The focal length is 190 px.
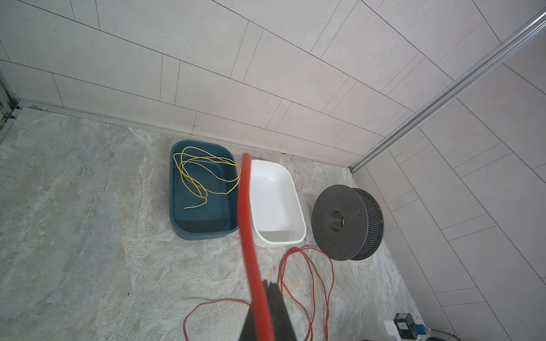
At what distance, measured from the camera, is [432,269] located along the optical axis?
69.3 cm

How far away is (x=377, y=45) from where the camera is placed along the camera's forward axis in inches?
20.21

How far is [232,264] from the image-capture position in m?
0.454

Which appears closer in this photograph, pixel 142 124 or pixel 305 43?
pixel 305 43

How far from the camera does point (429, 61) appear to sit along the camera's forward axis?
0.583 m

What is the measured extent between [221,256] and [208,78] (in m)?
0.424

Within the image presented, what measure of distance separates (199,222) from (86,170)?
26.2cm

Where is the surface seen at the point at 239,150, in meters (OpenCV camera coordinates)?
(-0.088, -0.103, 0.673)

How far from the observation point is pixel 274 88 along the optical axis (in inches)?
22.12

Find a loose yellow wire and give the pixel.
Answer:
(191, 182)

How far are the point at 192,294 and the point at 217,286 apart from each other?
0.166 feet

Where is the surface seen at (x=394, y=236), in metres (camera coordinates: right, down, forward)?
(0.556, 0.220, 0.810)

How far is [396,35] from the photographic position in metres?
0.504

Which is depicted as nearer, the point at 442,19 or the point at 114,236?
the point at 114,236

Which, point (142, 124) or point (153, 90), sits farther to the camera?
point (142, 124)

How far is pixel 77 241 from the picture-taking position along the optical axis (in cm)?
34.9

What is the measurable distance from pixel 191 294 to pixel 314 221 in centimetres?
40.4

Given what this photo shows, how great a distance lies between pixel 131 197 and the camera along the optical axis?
0.428 metres
